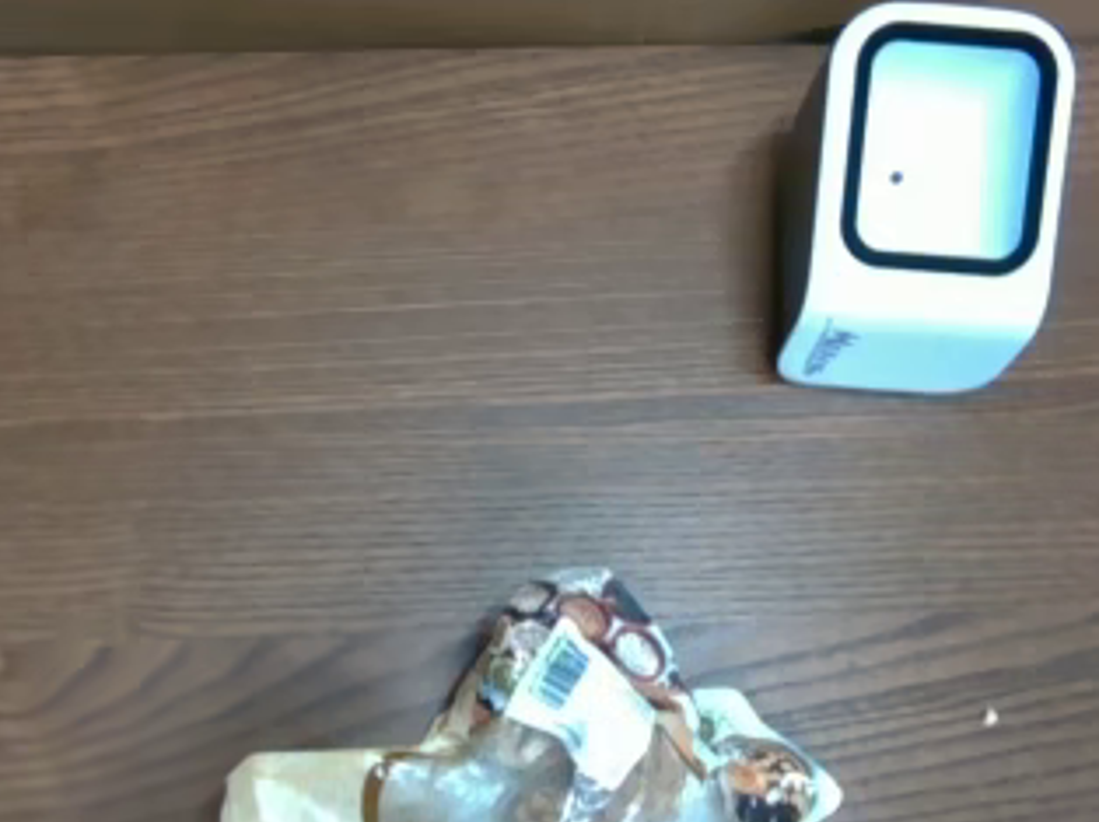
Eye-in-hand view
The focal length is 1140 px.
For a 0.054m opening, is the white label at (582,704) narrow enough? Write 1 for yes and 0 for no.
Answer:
1
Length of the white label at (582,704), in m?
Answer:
0.049
